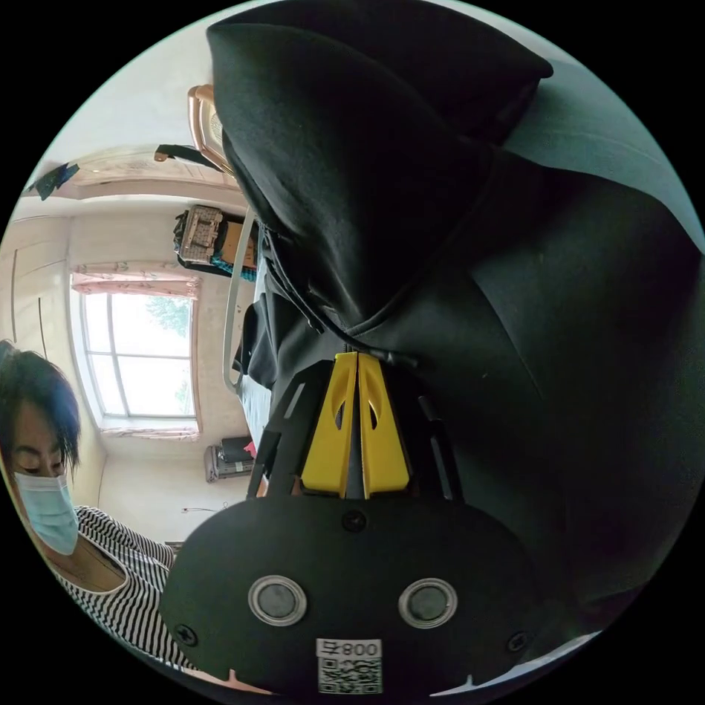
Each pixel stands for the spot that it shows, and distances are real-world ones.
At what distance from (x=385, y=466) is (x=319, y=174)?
0.114 metres

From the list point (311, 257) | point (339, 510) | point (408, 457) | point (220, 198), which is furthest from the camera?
point (220, 198)

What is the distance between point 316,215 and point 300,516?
0.121 metres

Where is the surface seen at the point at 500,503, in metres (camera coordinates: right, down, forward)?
(0.083, 0.084, 0.080)

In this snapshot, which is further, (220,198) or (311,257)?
(220,198)

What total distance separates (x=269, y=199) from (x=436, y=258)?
102mm

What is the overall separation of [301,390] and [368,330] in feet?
0.298

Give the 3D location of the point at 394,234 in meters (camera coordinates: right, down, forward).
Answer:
(0.021, -0.061, 0.098)

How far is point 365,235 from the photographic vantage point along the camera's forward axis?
96mm

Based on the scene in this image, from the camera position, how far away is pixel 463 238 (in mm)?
100

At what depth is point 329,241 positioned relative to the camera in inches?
4.19

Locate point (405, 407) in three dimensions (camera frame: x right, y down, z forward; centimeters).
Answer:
(2.2, 2.3, 8.4)

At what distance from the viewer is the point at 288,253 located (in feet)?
0.413

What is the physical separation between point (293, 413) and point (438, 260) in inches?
4.53

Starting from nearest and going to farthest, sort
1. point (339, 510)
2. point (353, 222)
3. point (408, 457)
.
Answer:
point (339, 510) < point (408, 457) < point (353, 222)

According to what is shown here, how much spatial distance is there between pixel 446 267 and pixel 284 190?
9.8 centimetres

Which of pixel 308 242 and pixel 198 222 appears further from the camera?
pixel 198 222

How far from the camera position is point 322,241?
10.9 cm

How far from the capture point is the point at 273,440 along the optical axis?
0.231 feet

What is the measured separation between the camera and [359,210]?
0.275 ft

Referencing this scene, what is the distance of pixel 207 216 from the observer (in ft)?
4.171

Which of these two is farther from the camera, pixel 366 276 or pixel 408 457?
pixel 366 276

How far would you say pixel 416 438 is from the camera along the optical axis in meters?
0.071
